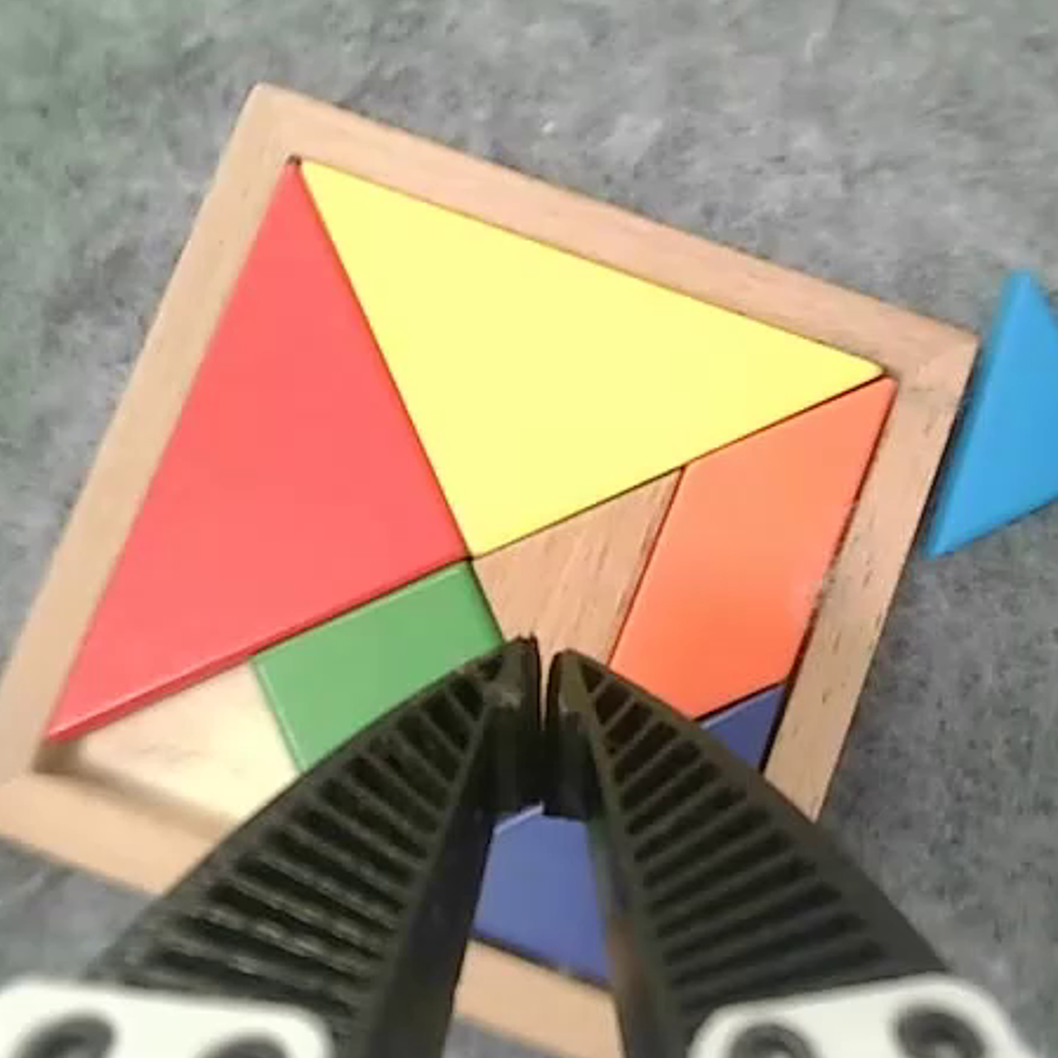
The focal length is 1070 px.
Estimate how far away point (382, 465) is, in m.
0.165
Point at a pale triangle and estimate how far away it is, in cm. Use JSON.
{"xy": [170, 752], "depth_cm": 16.5}
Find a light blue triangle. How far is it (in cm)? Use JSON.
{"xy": [1028, 420], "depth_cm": 16.4}
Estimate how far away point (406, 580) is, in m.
0.163
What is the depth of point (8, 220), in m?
0.181
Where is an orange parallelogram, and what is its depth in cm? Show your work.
Pixel: (748, 550)
Edges: (670, 504), (831, 564)
Apparent span = √((831 − 670)² + (564 − 504)²) = 172 px
True span ≈ 2.6 cm
Depth = focal length × true span ÷ apparent span = 1070 × 2.6 ÷ 172 = 16.2 cm
